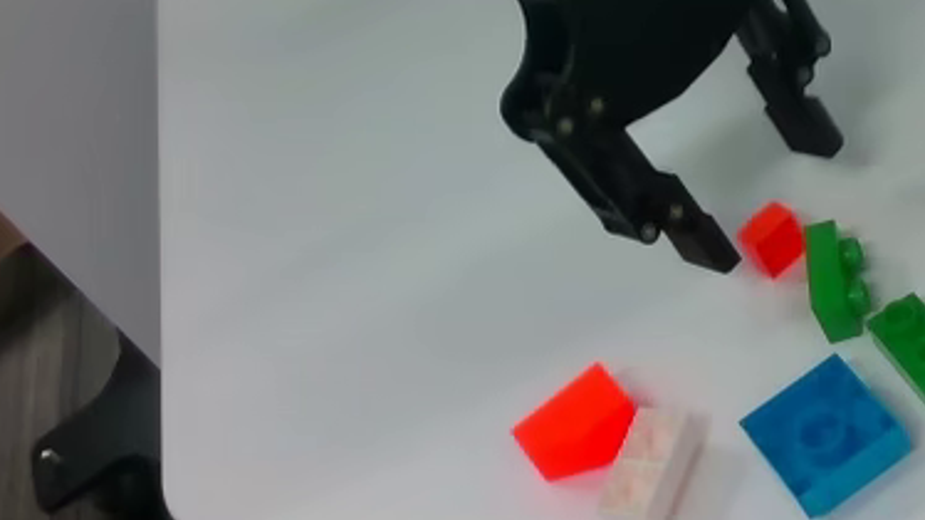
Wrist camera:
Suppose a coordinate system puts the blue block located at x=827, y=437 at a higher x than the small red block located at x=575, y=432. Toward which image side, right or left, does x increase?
right
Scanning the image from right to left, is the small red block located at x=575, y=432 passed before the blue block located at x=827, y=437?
no
